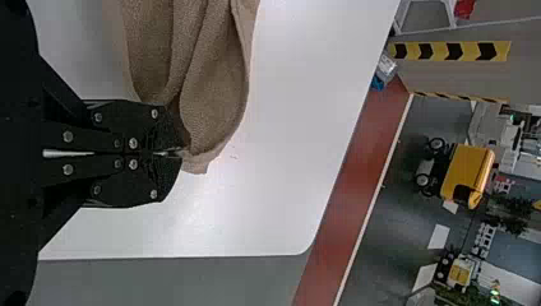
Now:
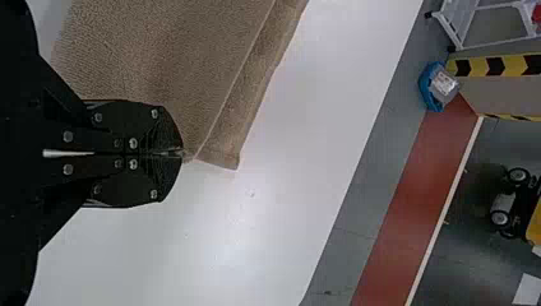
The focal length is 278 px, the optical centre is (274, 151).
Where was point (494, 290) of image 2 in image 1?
[415, 239]
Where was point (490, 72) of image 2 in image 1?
[422, 56]
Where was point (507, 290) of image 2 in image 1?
[424, 238]
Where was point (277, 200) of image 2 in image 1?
[300, 167]
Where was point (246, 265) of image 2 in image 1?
[279, 217]
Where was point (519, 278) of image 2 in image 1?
[433, 228]
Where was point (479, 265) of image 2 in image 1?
[405, 221]
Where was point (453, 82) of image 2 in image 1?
[393, 63]
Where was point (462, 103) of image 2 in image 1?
[398, 83]
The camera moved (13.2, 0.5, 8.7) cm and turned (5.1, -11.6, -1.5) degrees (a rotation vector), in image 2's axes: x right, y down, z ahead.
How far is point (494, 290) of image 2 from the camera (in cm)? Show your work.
In image 1: (415, 239)
Lens distortion: small
With the camera's turn undone = (415, 239) rotated by (-5.1, 11.6, 1.5) degrees = (499, 287)
Disparity in x = 499 − 494 = 5 px, too small to triangulate
Depth by eye ≈ 393.0 cm
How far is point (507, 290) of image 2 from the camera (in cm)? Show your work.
In image 1: (424, 238)
Lens distortion: small
With the camera's turn undone = (424, 238) rotated by (-5.1, 11.6, 1.5) degrees = (511, 287)
Disparity in x = 511 − 507 = 4 px, too small to triangulate
Depth by eye ≈ 432.0 cm
